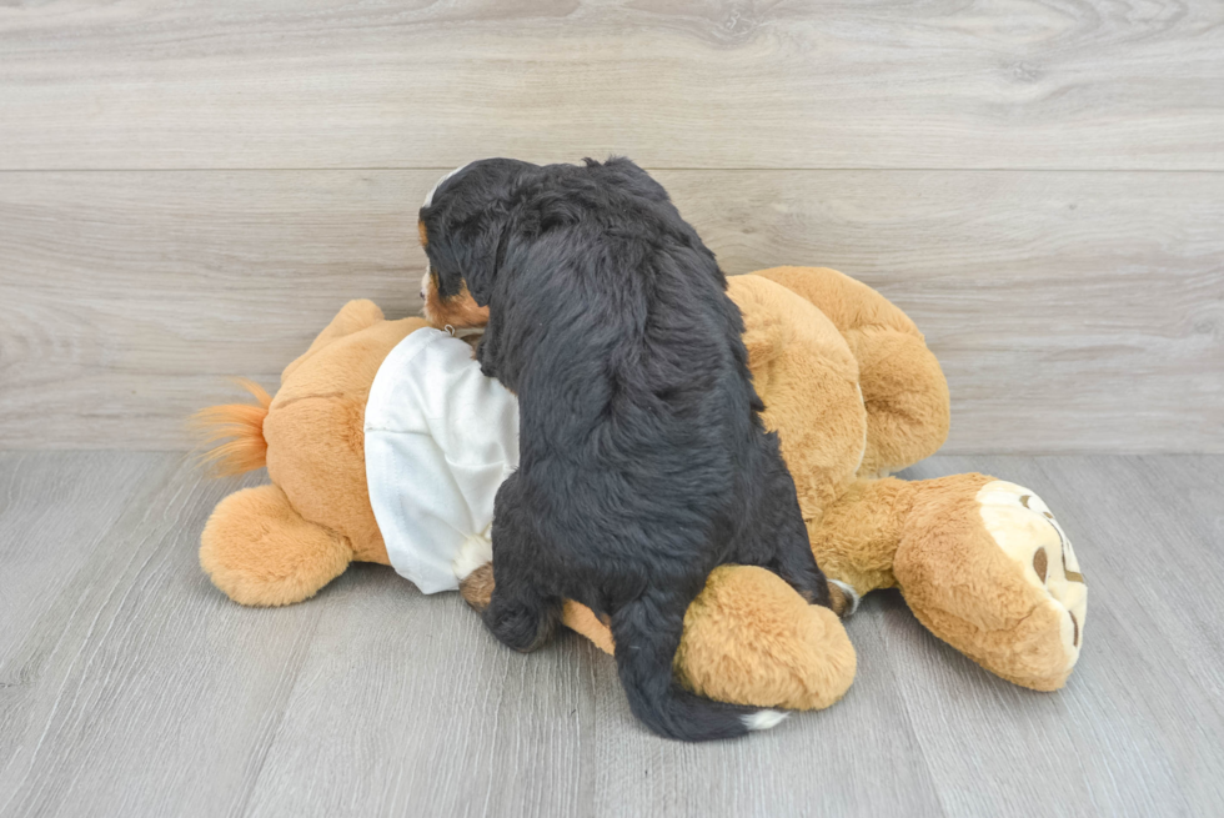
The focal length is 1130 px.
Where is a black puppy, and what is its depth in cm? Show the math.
Location: (615, 418)
Edge pixels: (540, 169), (710, 738)
Size in the image = sqrt((710 - 540)^2 + (738 - 169)^2) = 594 px
Physical size ≈ 35.5 cm
Distance from the camera = focal length * physical size / size in the image = 1130 * 35.5 / 594 = 67.5 cm
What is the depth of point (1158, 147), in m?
0.881
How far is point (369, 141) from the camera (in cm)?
87.6
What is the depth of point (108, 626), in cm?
81.2
